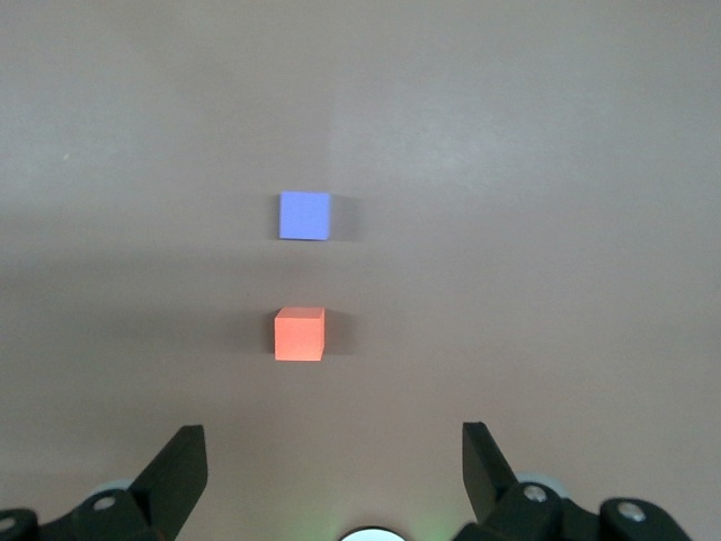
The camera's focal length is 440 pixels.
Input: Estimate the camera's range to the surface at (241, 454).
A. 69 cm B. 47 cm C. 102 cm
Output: A. 69 cm
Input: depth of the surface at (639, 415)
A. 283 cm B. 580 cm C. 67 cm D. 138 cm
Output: C. 67 cm
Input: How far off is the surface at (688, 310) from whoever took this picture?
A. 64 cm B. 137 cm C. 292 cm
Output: A. 64 cm
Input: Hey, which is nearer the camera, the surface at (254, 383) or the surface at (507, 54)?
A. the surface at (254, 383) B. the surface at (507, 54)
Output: B. the surface at (507, 54)
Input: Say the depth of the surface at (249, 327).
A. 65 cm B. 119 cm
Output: A. 65 cm
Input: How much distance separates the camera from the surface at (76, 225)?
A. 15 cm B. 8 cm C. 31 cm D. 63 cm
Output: D. 63 cm
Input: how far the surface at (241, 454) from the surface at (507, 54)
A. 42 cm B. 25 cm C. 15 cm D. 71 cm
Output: D. 71 cm
